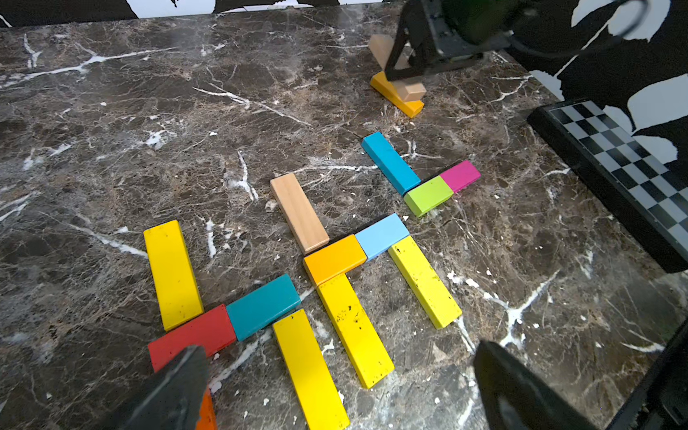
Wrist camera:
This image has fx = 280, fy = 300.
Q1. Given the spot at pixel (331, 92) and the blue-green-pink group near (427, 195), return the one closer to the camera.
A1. The blue-green-pink group near (427, 195)

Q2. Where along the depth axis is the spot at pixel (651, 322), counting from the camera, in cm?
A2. About 35.2 cm

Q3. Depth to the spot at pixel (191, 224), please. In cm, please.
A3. About 28.2 cm

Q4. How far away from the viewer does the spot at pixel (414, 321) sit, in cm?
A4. About 28.8 cm

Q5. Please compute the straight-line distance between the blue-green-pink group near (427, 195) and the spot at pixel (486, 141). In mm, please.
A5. About 184 mm

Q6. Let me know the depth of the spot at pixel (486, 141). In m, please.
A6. About 0.447 m

